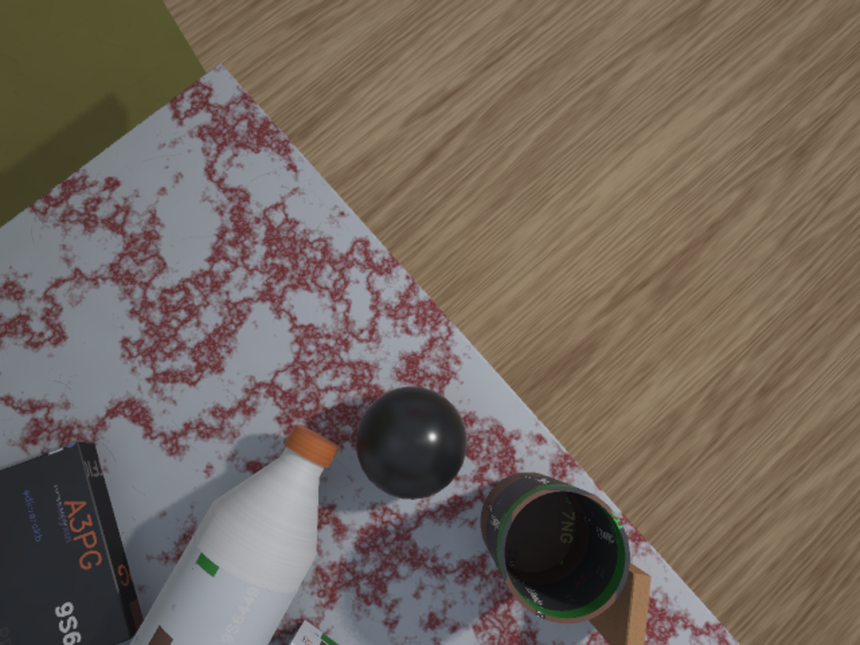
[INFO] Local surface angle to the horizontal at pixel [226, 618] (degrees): 17
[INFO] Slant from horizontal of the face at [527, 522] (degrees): 0
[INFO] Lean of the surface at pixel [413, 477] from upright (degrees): 55
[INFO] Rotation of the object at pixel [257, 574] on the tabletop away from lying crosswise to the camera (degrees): 62
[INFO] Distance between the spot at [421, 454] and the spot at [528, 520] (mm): 104
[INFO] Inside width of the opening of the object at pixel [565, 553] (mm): 59
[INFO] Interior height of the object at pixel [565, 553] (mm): 93
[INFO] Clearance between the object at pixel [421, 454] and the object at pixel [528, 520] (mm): 27
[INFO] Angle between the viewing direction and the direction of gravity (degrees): 10
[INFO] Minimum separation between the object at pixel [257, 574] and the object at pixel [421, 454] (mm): 10
